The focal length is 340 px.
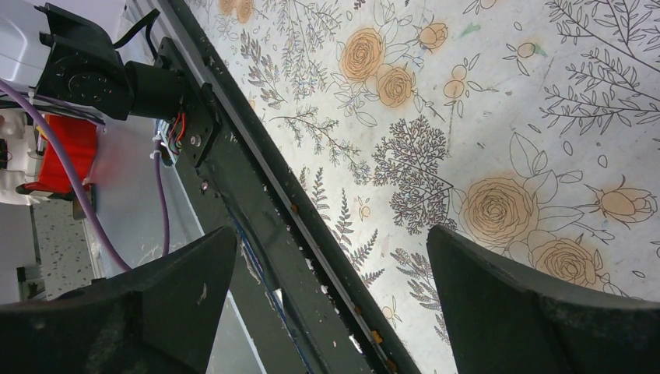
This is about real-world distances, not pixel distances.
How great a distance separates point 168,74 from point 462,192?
0.373 m

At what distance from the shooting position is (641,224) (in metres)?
0.150

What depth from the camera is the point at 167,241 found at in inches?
17.69

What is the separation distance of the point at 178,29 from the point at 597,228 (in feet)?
1.666

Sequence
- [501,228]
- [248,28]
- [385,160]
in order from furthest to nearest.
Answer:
1. [248,28]
2. [385,160]
3. [501,228]

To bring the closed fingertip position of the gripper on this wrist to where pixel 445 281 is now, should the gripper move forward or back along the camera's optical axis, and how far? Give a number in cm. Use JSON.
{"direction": "back", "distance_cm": 2.2}

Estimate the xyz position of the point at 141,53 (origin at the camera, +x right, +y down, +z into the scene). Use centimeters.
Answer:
(-30.8, -22.1, 53.6)

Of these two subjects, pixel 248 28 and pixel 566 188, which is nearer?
pixel 566 188

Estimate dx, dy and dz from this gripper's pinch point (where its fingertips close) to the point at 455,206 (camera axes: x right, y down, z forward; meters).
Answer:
(0.076, -0.009, 0.056)

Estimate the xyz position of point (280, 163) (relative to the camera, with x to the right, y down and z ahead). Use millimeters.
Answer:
(-49, -26, 317)

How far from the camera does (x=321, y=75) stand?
0.916ft

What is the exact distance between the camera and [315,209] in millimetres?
285

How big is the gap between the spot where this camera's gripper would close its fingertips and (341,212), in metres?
0.116

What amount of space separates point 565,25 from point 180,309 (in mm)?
212

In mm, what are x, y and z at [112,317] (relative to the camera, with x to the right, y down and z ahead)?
(-45, 26, 67)

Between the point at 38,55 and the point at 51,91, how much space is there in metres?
0.034

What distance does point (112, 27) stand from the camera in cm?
60.9

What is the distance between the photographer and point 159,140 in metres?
0.486

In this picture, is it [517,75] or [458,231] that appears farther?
[458,231]

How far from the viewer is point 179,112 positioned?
418mm

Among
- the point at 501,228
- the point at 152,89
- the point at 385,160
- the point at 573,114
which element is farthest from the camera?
the point at 152,89

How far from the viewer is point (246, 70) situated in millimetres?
349

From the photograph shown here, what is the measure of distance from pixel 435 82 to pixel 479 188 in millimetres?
73

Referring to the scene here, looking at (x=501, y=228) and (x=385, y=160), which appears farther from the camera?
(x=385, y=160)

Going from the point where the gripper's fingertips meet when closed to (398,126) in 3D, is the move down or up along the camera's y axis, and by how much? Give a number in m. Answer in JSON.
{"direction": "up", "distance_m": 0.062}

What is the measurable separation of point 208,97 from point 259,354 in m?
0.289

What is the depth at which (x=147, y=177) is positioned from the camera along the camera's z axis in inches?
20.57
